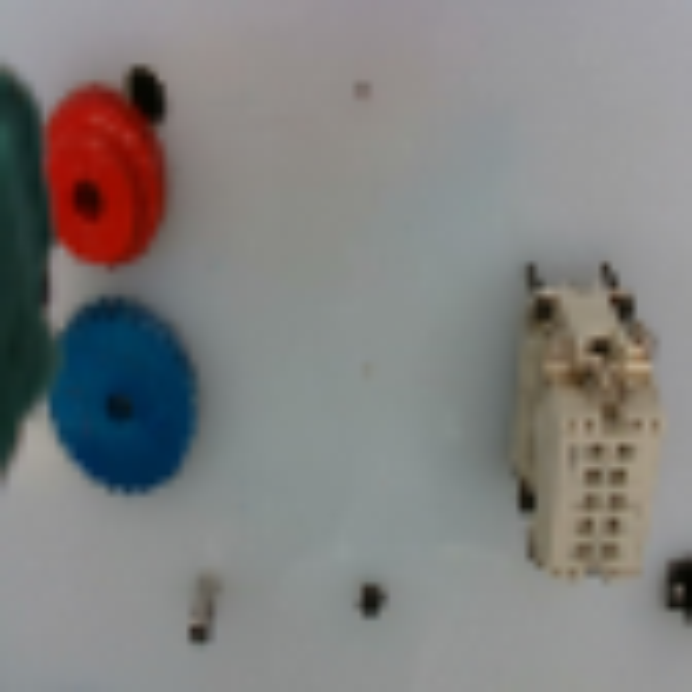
If I'm looking through this camera, how far away is the red gear? Reply in plain English. -> Close to 277 mm.
Depth estimate for the blue gear, please. Reply in plain English. -> Its depth is about 316 mm.
What's the distance to the point at (424, 366) from the camera position? Reply in plain English. -> It's roughly 303 mm from the lens.
How long would a straight line from the point at (663, 78) to the point at (374, 201) be? Reply in plain English. -> That's roughly 148 mm.
